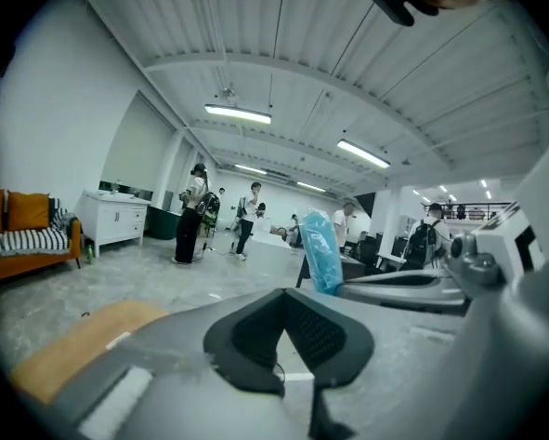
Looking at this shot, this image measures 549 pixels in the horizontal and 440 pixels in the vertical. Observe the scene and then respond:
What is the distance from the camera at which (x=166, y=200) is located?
331.2cm

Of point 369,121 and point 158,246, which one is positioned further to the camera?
point 158,246

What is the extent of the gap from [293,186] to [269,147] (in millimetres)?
1826

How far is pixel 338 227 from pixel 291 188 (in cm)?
311.6

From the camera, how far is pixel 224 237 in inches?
171.39

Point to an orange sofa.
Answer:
(20, 240)

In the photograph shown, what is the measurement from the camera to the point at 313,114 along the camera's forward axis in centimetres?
191.4

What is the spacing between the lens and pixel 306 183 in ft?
15.510

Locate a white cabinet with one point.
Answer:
(113, 220)

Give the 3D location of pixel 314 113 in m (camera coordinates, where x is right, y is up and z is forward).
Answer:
(0.627, 1.717, 1.865)

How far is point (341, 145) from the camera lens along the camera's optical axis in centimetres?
208.1

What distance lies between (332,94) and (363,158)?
72.37 inches

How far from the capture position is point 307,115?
78.76 inches

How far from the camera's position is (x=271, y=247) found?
2.378m

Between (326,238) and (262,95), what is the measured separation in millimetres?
2521

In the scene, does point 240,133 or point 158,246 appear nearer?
point 158,246

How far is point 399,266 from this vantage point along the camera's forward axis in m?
2.164

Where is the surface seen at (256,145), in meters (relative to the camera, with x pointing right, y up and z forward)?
(-0.494, 2.034, 3.552)

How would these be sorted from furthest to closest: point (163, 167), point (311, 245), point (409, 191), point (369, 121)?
1. point (409, 191)
2. point (163, 167)
3. point (369, 121)
4. point (311, 245)
